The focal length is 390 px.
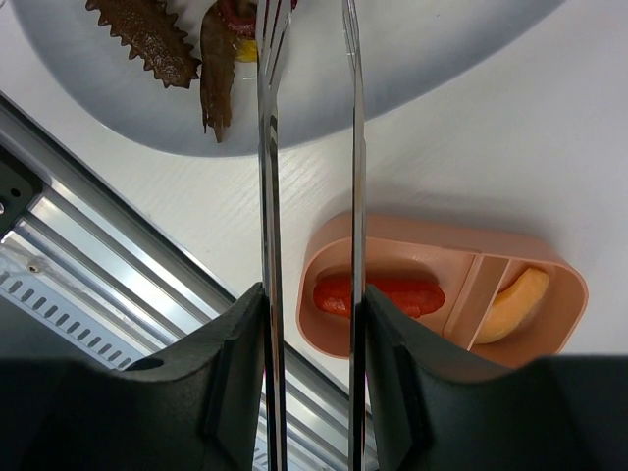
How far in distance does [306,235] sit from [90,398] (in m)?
0.242

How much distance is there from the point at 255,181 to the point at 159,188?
6.8 cm

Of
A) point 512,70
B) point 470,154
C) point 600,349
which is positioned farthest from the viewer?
point 600,349

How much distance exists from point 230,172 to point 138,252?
0.101 m

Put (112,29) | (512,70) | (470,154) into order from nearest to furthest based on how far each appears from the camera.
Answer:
(112,29), (512,70), (470,154)

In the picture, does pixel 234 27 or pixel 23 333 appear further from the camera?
pixel 23 333

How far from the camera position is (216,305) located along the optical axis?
31.5 centimetres

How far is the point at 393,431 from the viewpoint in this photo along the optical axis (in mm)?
85

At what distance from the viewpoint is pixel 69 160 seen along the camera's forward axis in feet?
0.858

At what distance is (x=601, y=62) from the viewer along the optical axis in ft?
0.713

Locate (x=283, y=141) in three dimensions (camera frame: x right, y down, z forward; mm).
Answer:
(-20, -55, 216)

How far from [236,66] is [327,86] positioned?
0.169ft

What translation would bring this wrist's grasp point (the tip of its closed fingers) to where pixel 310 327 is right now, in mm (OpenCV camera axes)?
(-4, 44, 127)

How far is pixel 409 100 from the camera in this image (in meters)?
0.199

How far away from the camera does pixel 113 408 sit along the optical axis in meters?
0.043

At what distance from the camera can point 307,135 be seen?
0.213 meters

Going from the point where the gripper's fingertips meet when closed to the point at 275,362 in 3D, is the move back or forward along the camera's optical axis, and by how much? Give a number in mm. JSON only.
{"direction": "back", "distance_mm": 20}

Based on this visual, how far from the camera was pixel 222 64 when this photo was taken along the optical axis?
0.680ft

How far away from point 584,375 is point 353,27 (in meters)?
0.213

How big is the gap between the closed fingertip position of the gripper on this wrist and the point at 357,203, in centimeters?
12.2

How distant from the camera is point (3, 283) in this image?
1.010 ft

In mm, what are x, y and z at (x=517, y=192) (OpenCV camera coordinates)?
(135, -32, 257)

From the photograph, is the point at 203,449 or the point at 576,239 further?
the point at 576,239

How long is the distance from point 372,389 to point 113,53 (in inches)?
8.38

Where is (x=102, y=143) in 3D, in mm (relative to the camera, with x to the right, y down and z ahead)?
(-142, -63, 251)

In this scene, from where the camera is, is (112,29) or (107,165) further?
(107,165)

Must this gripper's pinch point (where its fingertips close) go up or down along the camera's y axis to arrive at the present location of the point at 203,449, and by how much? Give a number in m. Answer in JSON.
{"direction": "down", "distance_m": 0.018}
